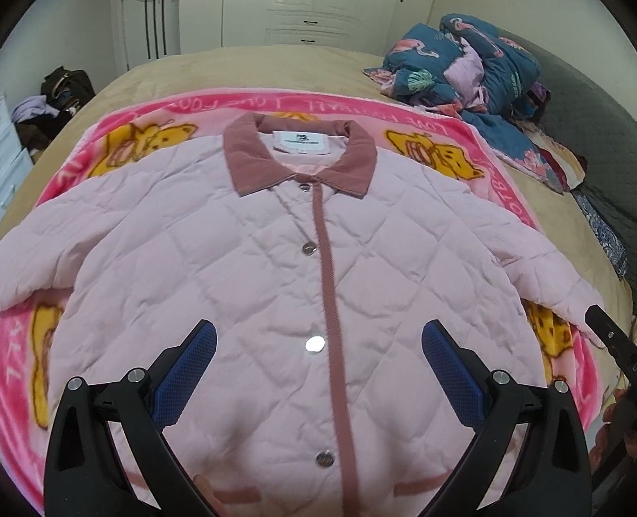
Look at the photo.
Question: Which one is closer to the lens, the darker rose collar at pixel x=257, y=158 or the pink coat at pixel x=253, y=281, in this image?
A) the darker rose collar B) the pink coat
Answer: B

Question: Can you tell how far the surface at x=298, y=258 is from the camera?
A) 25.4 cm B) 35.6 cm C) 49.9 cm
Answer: A

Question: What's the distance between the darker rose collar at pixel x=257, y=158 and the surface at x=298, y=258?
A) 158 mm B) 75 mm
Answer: A

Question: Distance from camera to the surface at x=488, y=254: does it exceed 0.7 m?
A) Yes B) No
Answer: B

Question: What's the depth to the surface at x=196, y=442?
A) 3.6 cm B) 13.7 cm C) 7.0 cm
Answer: B

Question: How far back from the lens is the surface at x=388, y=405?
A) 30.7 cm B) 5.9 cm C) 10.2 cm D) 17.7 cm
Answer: D

